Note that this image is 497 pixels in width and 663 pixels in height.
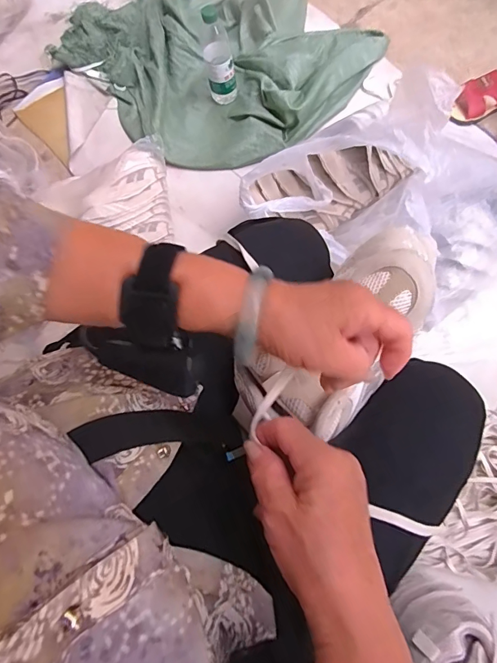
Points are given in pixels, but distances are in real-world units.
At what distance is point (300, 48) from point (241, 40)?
15.5cm

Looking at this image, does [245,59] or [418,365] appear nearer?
[418,365]

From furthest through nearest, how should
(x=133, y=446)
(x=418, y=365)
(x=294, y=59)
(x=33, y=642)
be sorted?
1. (x=294, y=59)
2. (x=418, y=365)
3. (x=133, y=446)
4. (x=33, y=642)

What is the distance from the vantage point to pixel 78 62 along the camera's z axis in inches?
38.85

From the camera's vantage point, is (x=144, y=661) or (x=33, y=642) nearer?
(x=33, y=642)

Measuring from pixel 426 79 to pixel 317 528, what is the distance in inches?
20.90

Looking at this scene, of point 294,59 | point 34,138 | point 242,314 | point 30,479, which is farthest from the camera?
point 34,138

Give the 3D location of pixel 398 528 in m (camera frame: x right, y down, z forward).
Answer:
(0.121, 0.154, 0.361)

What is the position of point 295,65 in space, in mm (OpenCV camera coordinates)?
(107, -611, 892)

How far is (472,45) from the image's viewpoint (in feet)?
3.227

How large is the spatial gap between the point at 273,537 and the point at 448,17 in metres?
1.297

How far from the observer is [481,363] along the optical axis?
0.800 meters

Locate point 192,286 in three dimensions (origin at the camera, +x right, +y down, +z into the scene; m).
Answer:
(-0.035, -0.029, 0.258)

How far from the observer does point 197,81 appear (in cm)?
95.5

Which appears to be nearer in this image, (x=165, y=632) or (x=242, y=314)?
(x=165, y=632)

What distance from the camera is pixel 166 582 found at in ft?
0.722

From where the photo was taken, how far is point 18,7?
1.035 meters

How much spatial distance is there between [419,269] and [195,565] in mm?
295

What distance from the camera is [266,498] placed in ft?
0.848

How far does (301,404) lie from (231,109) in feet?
2.704

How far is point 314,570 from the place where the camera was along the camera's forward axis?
23.2cm

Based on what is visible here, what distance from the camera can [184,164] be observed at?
91.8 centimetres

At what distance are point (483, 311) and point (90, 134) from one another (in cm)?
95.8
